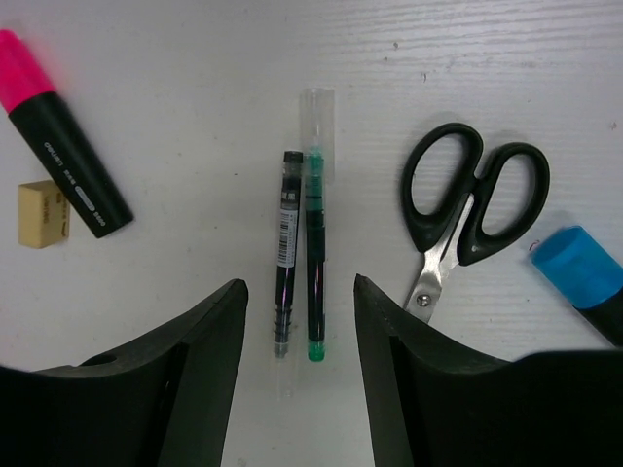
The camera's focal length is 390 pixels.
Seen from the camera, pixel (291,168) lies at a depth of 184 mm.
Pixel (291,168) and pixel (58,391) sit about 151 mm from each other.
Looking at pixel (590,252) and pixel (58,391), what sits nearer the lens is pixel (58,391).
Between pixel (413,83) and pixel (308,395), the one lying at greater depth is pixel (308,395).
